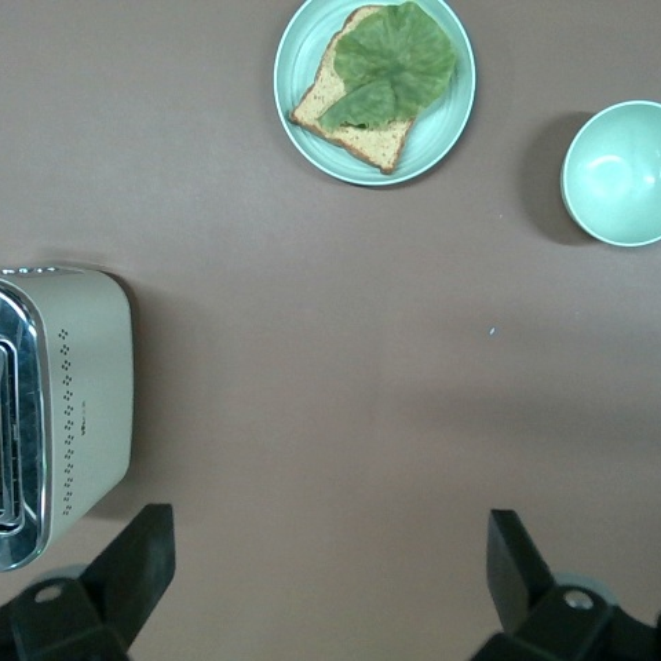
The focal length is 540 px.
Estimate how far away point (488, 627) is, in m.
0.634
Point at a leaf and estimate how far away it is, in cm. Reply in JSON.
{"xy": [395, 61], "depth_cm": 51.4}
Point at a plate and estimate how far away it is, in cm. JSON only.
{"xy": [441, 131], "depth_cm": 54.3}
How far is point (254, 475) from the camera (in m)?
0.612
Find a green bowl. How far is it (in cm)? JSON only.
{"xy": [631, 182], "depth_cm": 54.2}
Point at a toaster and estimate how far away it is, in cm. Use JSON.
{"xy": [28, 368], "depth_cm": 41.8}
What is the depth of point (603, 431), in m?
0.596
